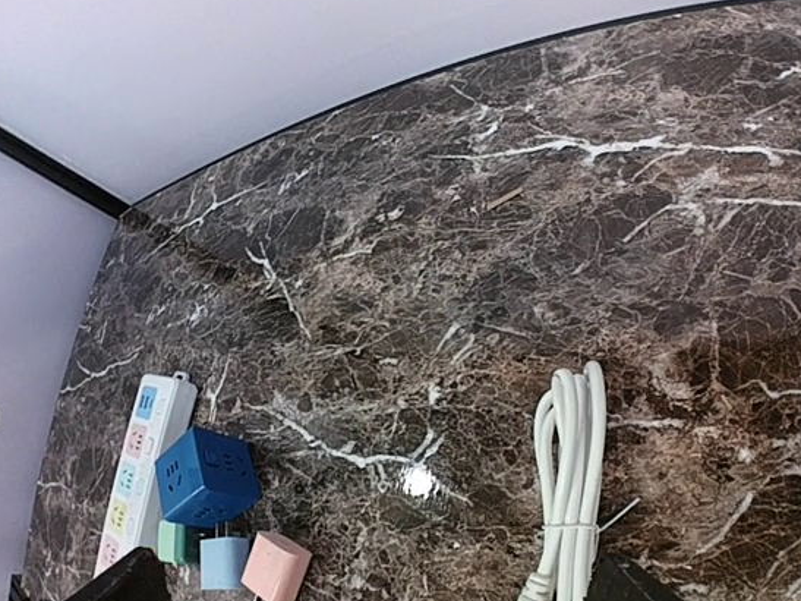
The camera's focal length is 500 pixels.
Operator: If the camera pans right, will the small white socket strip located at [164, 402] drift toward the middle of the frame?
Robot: No
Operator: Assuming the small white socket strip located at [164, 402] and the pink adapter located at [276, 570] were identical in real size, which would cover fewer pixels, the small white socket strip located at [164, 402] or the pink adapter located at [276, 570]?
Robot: The small white socket strip
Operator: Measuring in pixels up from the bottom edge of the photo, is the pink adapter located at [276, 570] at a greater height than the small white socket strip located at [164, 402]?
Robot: No
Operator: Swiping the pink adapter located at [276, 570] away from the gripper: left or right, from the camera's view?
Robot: Left
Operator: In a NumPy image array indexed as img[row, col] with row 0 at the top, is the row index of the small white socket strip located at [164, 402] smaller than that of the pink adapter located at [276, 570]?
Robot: Yes
